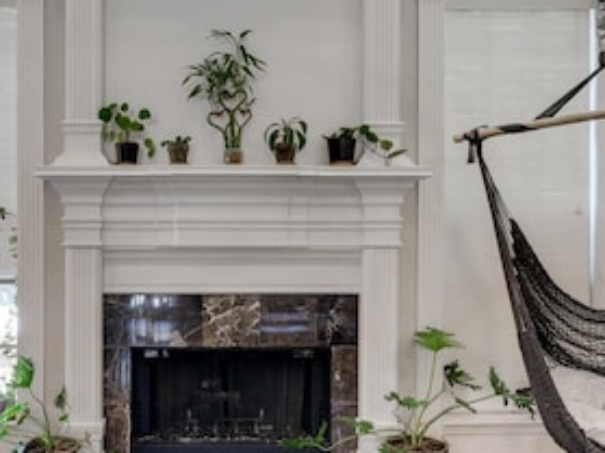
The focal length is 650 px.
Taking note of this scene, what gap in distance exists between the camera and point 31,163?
10.0ft

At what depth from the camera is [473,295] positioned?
3440mm

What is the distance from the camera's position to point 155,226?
3.08 meters

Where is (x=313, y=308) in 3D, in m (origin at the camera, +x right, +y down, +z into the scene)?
(0.04, 0.41, 3.22)

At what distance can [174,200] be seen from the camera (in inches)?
121

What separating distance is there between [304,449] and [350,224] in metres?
1.15

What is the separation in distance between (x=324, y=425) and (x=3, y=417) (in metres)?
1.54

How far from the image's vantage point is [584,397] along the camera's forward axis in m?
2.48

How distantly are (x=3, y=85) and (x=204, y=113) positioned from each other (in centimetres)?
104

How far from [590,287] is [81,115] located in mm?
2722

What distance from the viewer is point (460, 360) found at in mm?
3401

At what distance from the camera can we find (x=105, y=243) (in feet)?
10.0

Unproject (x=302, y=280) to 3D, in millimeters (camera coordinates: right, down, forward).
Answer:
(-15, 274, 3217)

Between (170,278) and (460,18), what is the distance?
2.00 meters

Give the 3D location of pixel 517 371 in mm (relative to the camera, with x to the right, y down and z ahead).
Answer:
(1080, 755, 3448)

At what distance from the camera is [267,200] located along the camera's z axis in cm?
314

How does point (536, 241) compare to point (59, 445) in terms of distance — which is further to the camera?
point (536, 241)

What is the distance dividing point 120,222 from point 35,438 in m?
1.10

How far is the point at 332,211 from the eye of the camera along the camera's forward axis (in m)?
3.21
